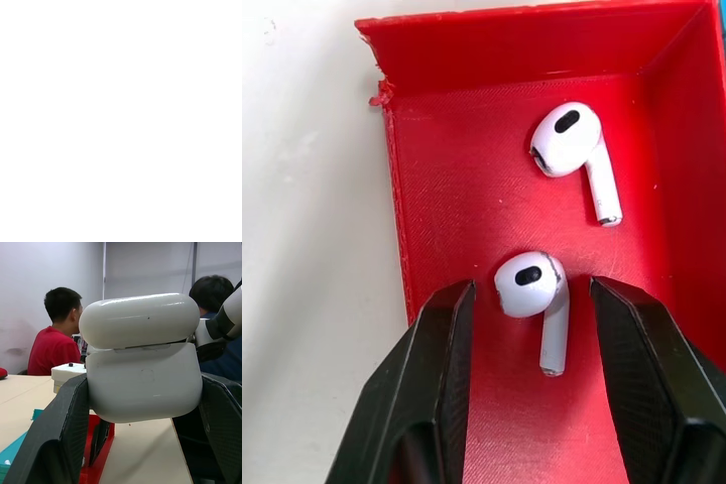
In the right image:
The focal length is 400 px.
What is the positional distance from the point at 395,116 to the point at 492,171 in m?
0.030

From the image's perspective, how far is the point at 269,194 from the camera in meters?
0.116

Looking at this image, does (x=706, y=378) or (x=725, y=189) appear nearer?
(x=706, y=378)

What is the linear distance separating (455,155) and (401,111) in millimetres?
19

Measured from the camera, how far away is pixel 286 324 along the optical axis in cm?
11.4

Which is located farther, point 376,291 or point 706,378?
point 376,291

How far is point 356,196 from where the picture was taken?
11.3 centimetres

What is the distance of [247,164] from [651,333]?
115 mm

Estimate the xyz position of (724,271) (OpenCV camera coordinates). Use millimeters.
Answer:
(56, 7, 88)

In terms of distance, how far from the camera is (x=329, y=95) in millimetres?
115

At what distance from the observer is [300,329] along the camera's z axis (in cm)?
11.4

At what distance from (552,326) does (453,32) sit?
0.241 feet

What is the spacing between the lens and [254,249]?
0.115 metres

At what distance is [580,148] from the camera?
98 millimetres

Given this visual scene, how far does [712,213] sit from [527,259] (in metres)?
0.046

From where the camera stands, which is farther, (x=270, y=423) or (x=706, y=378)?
(x=270, y=423)

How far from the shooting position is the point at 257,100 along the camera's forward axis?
11.6 centimetres

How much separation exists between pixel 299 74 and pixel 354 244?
0.170 ft

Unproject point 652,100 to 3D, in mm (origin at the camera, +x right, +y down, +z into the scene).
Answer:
(48, -41, 109)

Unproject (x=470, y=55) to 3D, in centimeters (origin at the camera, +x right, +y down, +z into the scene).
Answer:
(-0.3, -4.4, 9.2)

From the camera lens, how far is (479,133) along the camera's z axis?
4.32 inches
